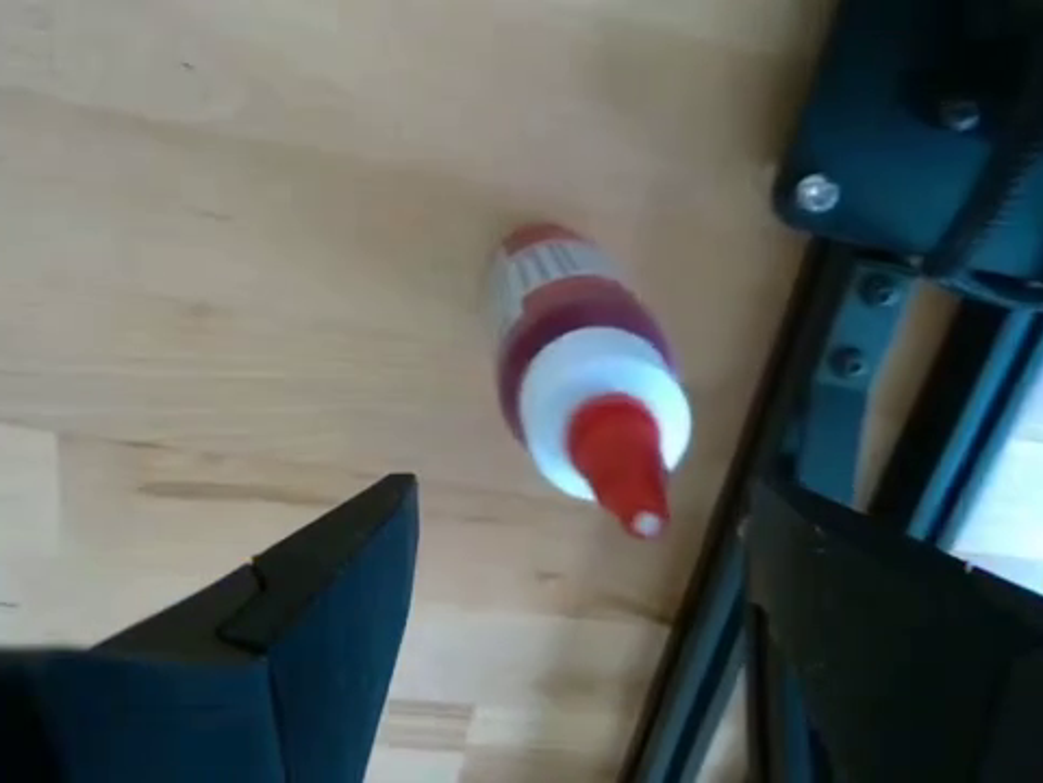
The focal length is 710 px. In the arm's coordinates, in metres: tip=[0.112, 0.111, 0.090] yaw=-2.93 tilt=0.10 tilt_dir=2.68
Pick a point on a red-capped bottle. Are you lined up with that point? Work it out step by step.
Red-capped bottle: pixel (581, 392)
Spot straight below the gripper: (587, 483)
Gap right in the image ≈ -0.001 m
Gap up in the image ≈ 0.016 m
Image right, in the arm's axes = (cos(yaw), sin(yaw)) = (cos(-2.93), sin(-2.93)) = (-0.978, -0.210)
Image up, in the arm's axes = (-sin(yaw), cos(yaw)) = (0.210, -0.978)
Move = gap right × image right + gap up × image up = -0.001 × (-0.978, -0.210) + 0.016 × (0.210, -0.978) = (0.004, -0.015) m
Target = tip + move = (0.112, 0.111) + (0.004, -0.015) = (0.116, 0.096) m
Distance to move = √(0.004² + (-0.015)²) = 0.016 m
Lined up (within 0.02 m)? 0.016 < 0.02, so yes
